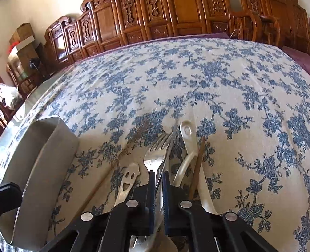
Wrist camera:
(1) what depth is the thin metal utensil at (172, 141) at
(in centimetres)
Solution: 17.1 cm
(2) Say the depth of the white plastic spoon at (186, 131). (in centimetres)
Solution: 17.0 cm
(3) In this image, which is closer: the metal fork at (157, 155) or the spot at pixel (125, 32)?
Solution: The metal fork at (157, 155)
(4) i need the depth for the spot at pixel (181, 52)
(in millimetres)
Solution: 380 mm
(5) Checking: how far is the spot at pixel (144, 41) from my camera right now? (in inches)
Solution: 42.9 in
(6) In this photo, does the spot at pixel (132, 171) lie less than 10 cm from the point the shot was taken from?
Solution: Nope
